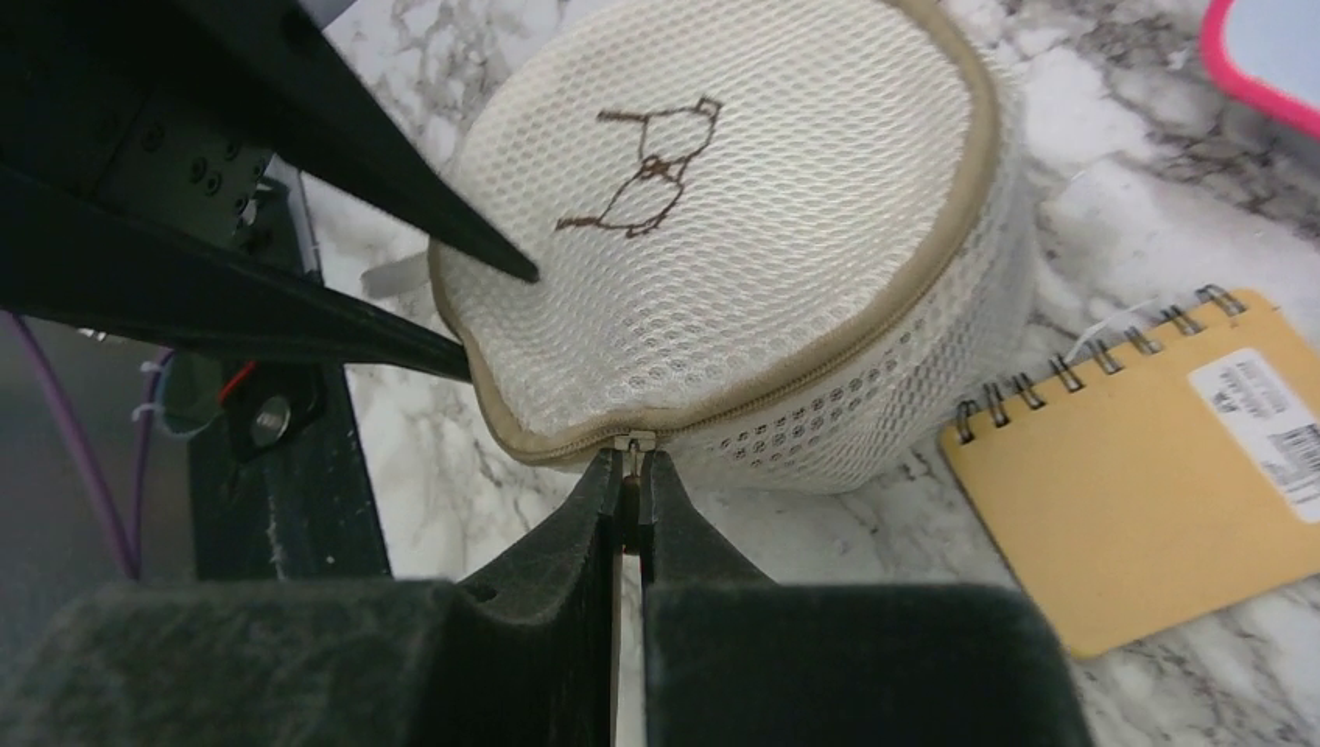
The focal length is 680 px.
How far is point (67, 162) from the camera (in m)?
0.121
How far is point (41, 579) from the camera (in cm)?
44.4
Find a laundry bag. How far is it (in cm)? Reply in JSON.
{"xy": [740, 159], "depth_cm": 17.4}
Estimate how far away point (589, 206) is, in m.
0.184
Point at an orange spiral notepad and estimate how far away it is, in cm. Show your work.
Pixel: (1133, 462)
Edges: (1105, 346), (1222, 607)
Size in pixels = √((1222 - 1105)² + (607 - 346)²) = 286 px
Real size ≈ 8.2 cm
Distance from the camera = focal length · real size / size in pixels = 680 · 8.2 / 286 = 19.5 cm
